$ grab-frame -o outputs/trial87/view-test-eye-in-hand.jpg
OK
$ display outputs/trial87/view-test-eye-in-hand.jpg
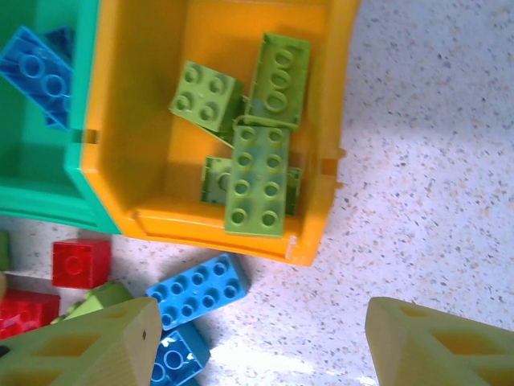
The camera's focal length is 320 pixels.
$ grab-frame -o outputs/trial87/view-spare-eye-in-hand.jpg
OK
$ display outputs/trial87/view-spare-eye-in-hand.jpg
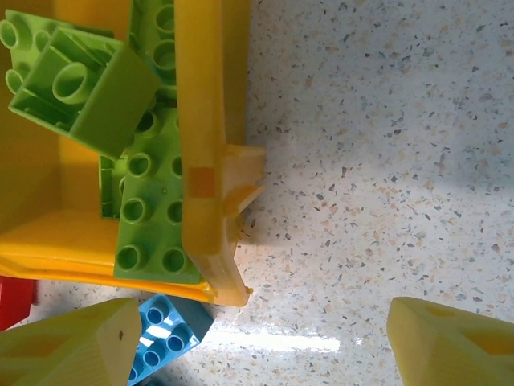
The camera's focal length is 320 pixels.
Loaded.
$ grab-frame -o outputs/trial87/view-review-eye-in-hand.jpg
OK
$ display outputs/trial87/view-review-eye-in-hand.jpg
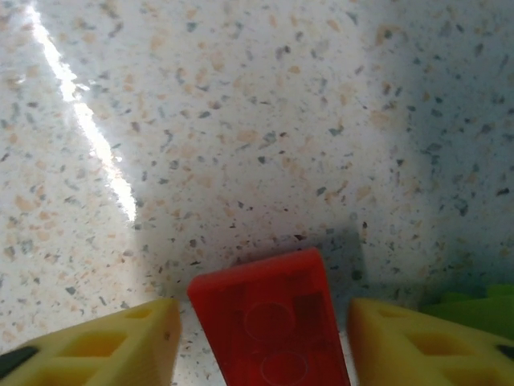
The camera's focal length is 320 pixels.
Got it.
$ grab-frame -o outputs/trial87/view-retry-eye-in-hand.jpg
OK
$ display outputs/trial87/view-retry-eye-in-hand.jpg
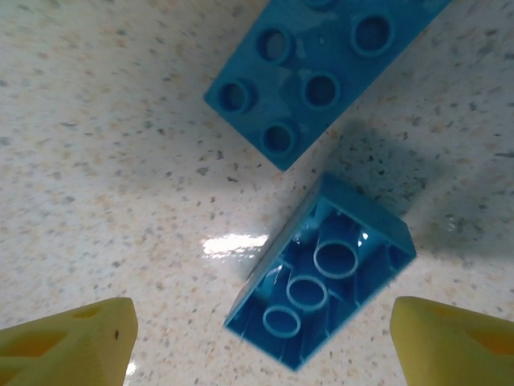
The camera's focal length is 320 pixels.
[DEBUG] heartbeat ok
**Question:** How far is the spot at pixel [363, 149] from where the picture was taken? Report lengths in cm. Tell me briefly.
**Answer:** Approximately 10.0 cm.

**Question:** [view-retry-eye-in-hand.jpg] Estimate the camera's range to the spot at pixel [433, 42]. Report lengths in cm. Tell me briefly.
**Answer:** Depth: 8.5 cm.

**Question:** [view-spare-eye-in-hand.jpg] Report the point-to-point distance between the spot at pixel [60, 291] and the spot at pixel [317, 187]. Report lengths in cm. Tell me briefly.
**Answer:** Around 16.1 cm, point to point.

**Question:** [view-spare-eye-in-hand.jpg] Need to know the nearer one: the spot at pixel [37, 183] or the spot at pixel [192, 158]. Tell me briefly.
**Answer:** That would be the spot at pixel [192, 158].

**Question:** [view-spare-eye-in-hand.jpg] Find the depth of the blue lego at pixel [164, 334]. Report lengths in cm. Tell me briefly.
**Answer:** 15.2 cm or so.

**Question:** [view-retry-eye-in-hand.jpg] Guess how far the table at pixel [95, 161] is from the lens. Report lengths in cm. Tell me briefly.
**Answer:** Somewhere near 13.1 cm.

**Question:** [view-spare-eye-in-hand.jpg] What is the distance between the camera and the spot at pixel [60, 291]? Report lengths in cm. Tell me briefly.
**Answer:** Maybe 18.4 cm.

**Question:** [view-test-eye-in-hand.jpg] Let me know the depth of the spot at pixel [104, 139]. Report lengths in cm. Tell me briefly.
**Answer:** It's about 15.3 cm away.

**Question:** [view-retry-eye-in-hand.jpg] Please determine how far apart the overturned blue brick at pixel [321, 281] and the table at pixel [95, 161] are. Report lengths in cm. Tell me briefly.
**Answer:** Approximately 10.2 cm.

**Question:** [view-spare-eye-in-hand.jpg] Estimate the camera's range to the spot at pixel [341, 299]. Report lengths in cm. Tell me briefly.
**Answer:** Its depth is about 15.1 cm.

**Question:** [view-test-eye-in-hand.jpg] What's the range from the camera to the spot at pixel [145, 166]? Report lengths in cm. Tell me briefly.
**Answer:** 19.8 cm.

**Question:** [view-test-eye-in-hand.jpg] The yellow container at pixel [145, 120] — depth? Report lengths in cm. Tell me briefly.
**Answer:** It's about 19.1 cm away.

